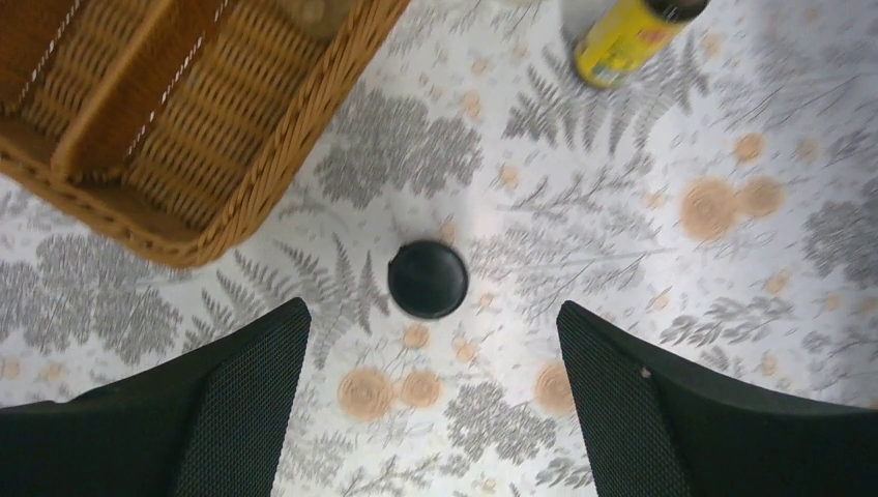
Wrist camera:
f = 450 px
- what's the forward distance to the yellow-labelled bottle at (641, 23) from the fingertips along the tool axis
- 6.3 in.
- Report the distance the wicker tray at (172, 97) lies ahead of the fingertips along the gripper's heading.
- 7.7 in.
- Please check if the fingers are aligned to the yellow-labelled bottle at (641, 23) within 2 in. Yes or no?
- No.
- What lateral offset do the fingertips have to make up to be aligned with the wicker tray at (172, 97)?
- Left: 7.2 in.
